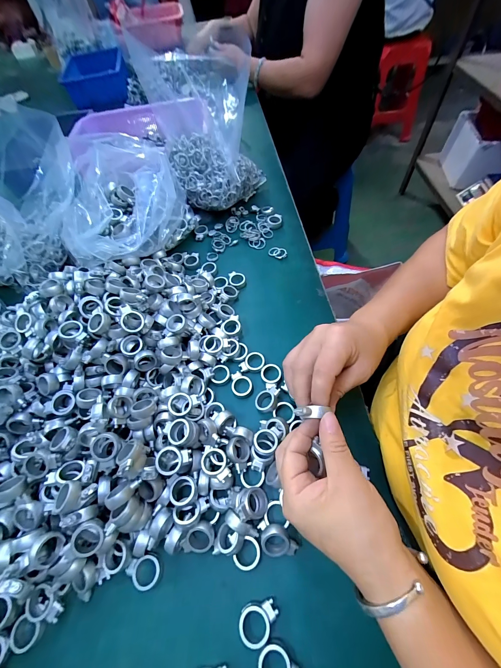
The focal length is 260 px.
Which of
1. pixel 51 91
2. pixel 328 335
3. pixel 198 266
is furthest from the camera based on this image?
pixel 51 91

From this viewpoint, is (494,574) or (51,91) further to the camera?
(51,91)

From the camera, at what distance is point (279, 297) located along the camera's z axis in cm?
40.6

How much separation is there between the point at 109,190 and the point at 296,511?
466 mm

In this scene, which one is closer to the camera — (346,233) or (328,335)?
(328,335)

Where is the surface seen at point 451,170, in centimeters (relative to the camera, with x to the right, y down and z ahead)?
(91.1, -74.4, 119.9)

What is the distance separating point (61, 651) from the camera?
0.758 feet

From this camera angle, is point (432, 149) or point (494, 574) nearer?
point (494, 574)

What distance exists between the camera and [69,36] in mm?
909

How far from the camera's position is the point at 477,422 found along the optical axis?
170 millimetres

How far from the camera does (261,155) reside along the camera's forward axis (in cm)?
57.6

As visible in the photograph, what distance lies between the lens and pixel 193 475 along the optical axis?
27.1 centimetres

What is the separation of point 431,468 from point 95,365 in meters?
0.348

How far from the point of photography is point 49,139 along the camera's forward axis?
364mm

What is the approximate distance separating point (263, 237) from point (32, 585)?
0.500 metres

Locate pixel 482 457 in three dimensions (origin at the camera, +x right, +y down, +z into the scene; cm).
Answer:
(14.7, 7.8, 16.8)

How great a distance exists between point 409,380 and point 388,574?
137mm

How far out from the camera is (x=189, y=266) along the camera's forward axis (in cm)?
44.1

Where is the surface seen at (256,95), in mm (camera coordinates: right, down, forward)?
(16, -623, 692)

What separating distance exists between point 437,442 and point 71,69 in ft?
5.073

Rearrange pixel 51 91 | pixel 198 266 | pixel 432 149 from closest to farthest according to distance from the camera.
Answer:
pixel 198 266
pixel 51 91
pixel 432 149

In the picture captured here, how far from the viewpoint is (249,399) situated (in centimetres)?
32.7

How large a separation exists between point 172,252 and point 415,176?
1.490 m
